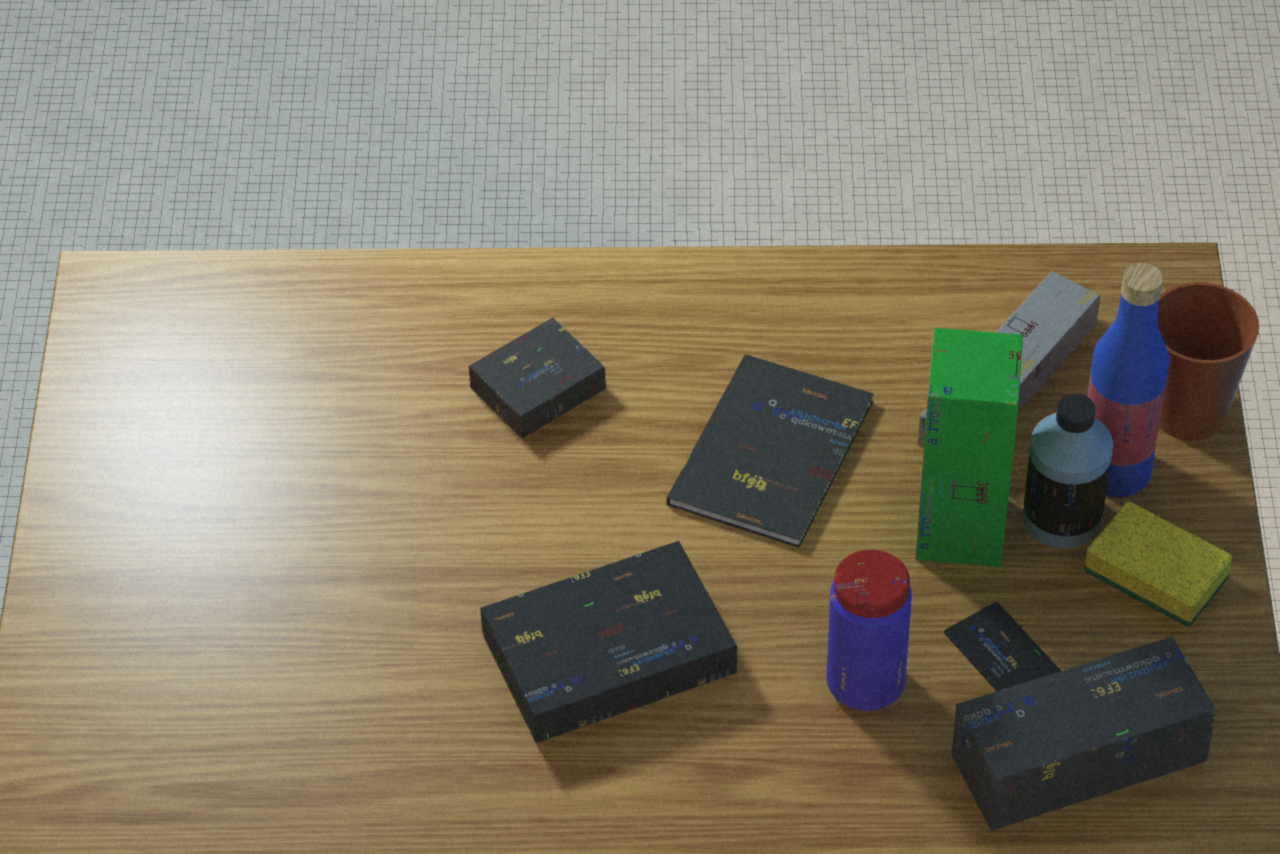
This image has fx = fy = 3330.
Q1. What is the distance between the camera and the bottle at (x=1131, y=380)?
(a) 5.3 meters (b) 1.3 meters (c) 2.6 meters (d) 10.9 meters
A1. c

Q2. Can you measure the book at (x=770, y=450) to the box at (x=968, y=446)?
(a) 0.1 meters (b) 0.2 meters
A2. b

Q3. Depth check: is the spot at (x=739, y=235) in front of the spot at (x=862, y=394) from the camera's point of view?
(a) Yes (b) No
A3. b

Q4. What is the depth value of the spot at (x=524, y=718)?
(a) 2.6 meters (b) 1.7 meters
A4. a

